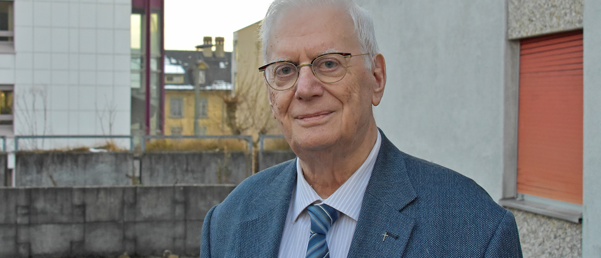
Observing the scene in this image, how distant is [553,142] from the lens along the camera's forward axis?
5610 millimetres

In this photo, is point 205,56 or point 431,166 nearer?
point 431,166

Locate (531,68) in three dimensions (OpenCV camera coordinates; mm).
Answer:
(2285, -601, 5865)

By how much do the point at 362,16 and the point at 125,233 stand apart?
7444 millimetres

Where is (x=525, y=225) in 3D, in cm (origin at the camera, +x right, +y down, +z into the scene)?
(218, 93, 576)

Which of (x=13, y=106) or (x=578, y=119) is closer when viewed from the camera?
(x=578, y=119)

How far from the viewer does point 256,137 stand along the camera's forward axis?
55.5ft

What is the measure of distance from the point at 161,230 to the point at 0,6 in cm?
1485

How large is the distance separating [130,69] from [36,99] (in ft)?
10.7

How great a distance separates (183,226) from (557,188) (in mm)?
5300

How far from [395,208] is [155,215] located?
7317 millimetres

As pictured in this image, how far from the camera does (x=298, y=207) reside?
207cm

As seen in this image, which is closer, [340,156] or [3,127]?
[340,156]

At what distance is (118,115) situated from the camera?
21.1 metres

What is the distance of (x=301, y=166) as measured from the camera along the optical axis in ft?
6.98

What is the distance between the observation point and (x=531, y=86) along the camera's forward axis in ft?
19.3

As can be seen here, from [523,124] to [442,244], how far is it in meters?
4.74

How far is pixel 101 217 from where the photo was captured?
27.9 feet

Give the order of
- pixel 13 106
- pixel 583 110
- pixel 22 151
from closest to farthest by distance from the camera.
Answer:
pixel 583 110 < pixel 22 151 < pixel 13 106

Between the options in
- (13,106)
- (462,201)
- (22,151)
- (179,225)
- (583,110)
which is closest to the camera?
(462,201)

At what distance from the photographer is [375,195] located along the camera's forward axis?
1.86 meters

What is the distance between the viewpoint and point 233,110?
19.3 meters

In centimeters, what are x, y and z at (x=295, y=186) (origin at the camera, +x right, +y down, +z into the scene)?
(-2, 21, 218)
